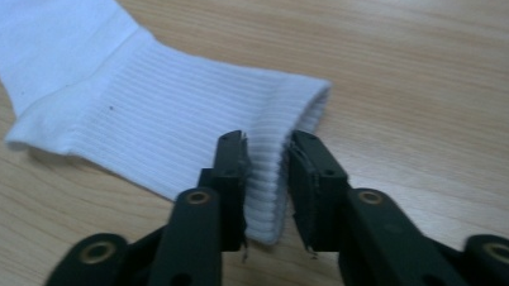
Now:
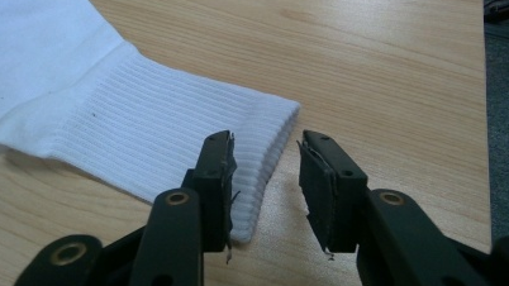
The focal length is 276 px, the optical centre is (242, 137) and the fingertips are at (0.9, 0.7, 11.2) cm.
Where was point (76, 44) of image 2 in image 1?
[91, 34]
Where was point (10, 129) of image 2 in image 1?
[29, 126]
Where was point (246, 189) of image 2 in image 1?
[265, 186]
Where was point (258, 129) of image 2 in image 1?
[279, 115]
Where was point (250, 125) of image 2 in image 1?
[270, 112]
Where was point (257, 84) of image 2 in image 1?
[282, 68]
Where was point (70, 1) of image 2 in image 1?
out of view
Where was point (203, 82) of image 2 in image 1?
[223, 69]
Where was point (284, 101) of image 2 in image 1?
[308, 81]
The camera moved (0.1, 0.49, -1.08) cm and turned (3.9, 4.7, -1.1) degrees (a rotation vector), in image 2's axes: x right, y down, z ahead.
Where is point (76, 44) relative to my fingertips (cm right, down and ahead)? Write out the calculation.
Same point in image 1: (91, 34)
Lens distortion: small
Corrected for the turn = (91, 34) rotated by (-3.9, -4.7, 1.1) degrees = (66, 47)
Shift in x = 66 - 76 = -10 px
Pixels from centre = 66 - 242 = -176 px
Depth = (focal length * move right - pixels from centre * move ahead) / shift = (276 * 0.1 - (-176) * (-1.08)) / (-10) = (27.6 - 190.08) / (-10) = -162.48 / (-10) = 16.2 cm
Right of the camera = (x - centre x) * depth / focal length = (76 - 242) * 16.2 / 276 = -9.7 cm
Down from the camera = (y - centre y) * depth / focal length = (44 - 137) * 16.2 / 276 = -5.5 cm
From the fingertips = (right, down, depth) - fingertips = (-9.7, -5.5, 16.2) - (0.9, 0.7, 11.2) = (-10.6, -6.2, 5.0) cm
If I closed now, would that point be between the fingertips? no
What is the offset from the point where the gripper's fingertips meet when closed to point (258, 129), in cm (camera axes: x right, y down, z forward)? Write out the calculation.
Same point in image 1: (279, 115)
Lens distortion: small
Corrected for the turn = (279, 115) rotated by (-3.9, -4.7, 1.1) degrees = (256, 134)
Shift in y = 134 - 129 = 5 px, too small to triangulate
Estimated depth: about 11.5 cm
Right of the camera = (x - centre x) * depth / focal length = (258 - 242) * 11.5 / 276 = 0.7 cm
Down from the camera = (y - centre y) * depth / focal length = (129 - 137) * 11.5 / 276 = -0.3 cm
From the fingertips = (right, down, depth) - fingertips = (0.7, -0.3, 11.5) - (0.9, 0.7, 11.2) = (-0.2, -1.0, 0.3) cm
If I closed now, would that point be between the fingertips? maybe
